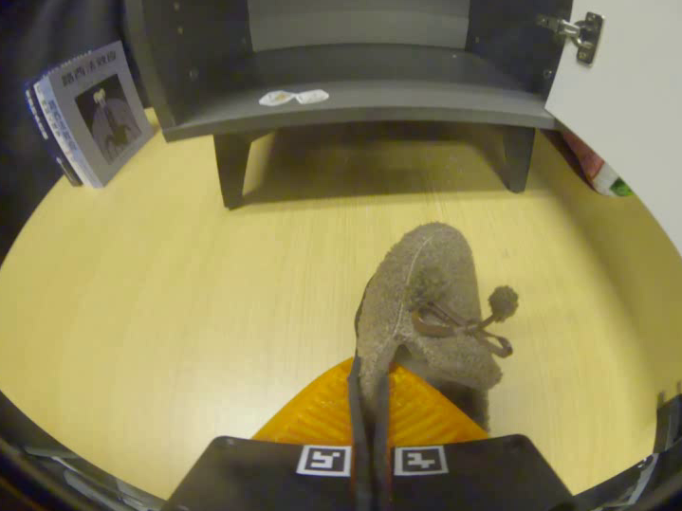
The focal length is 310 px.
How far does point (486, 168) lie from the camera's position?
1.087 ft

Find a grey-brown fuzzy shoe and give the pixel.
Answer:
(435, 300)

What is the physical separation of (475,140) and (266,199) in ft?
0.94

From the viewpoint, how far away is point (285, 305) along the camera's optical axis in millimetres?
246

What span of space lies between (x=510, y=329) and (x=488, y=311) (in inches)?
1.01

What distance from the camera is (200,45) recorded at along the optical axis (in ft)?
0.62

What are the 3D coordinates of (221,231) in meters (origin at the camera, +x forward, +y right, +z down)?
(0.296, -0.121, -0.026)

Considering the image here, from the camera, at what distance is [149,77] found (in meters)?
0.15

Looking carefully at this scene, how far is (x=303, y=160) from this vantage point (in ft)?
1.15

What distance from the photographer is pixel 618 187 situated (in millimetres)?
288

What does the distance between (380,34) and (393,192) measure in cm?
30.4

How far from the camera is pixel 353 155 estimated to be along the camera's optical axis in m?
0.35

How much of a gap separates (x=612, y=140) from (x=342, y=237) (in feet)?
0.81

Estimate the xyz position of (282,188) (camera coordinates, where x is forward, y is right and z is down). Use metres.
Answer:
(0.326, -0.065, -0.083)

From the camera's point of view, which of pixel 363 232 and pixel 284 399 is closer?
pixel 284 399

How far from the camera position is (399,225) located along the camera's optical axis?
0.939ft

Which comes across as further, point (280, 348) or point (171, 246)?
point (171, 246)
